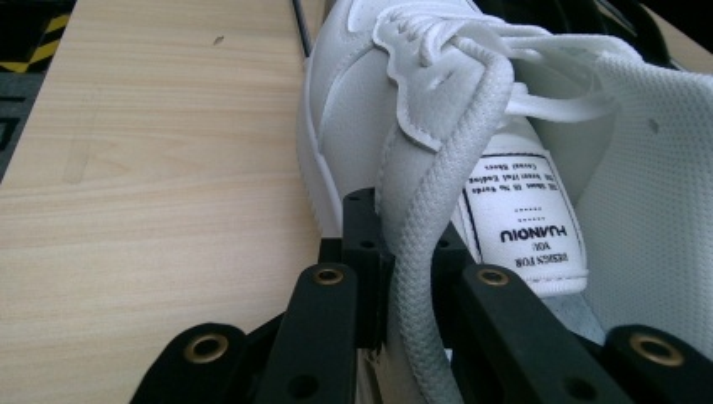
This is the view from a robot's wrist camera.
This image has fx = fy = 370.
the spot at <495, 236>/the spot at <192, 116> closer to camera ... The spot at <495, 236>.
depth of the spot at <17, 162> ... 20.1 cm.
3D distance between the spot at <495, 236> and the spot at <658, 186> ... 4.1 cm.
